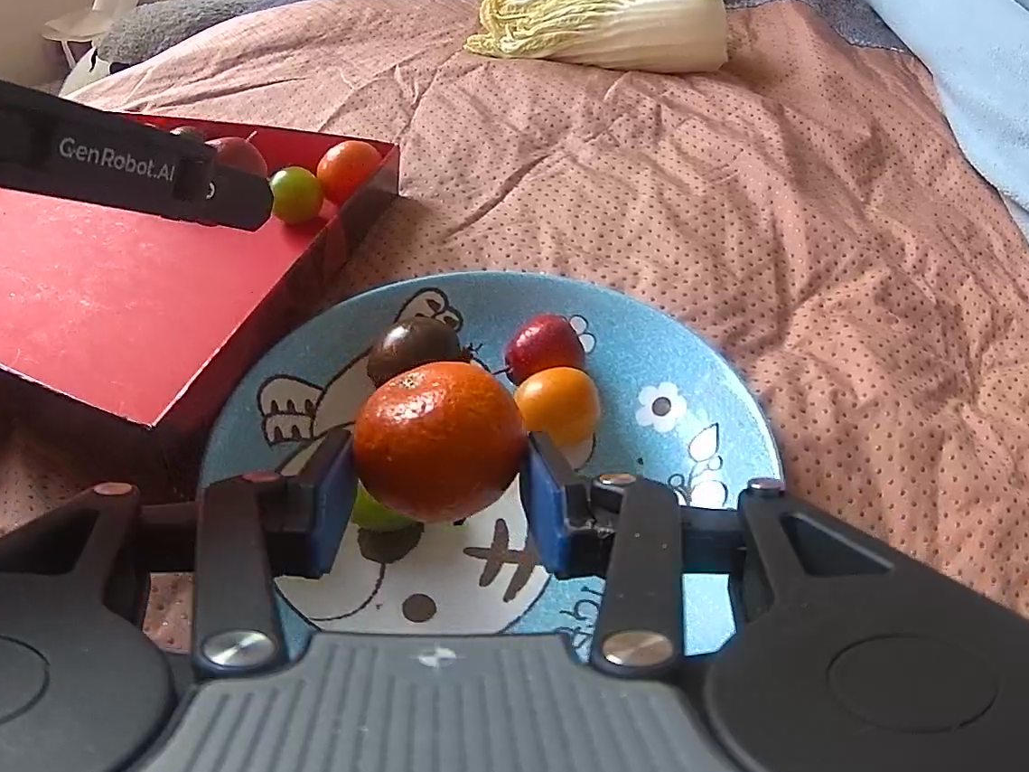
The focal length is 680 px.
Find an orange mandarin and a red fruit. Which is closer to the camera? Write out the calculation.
Orange mandarin: pixel (436, 439), depth ≈ 12.3 cm
Red fruit: pixel (540, 343), depth ≈ 26.6 cm
Compare the depths: 12.3 < 26.6
Closer to the camera: orange mandarin
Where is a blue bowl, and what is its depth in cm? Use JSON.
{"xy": [703, 374], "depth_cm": 25.2}
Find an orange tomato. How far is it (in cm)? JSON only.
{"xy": [560, 401], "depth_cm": 24.1}
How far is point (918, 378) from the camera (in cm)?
24.5
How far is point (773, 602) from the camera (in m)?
0.060
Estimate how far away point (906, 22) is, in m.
0.449
